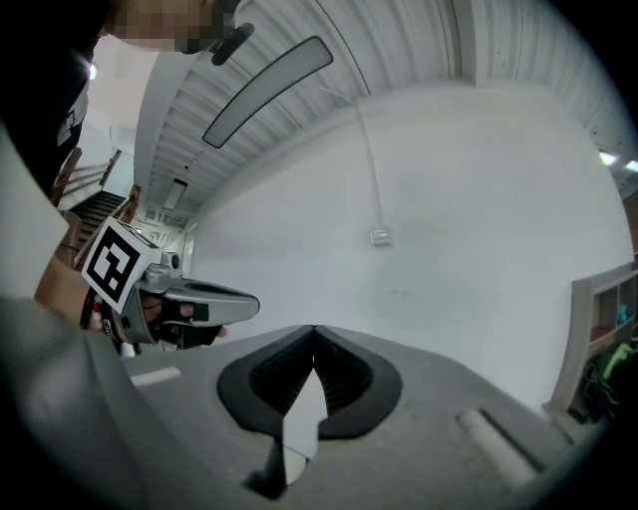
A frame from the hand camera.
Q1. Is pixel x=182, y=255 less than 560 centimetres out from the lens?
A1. yes

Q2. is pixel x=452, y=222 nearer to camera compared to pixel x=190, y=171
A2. yes

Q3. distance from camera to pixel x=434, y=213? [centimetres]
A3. 55.6 centimetres

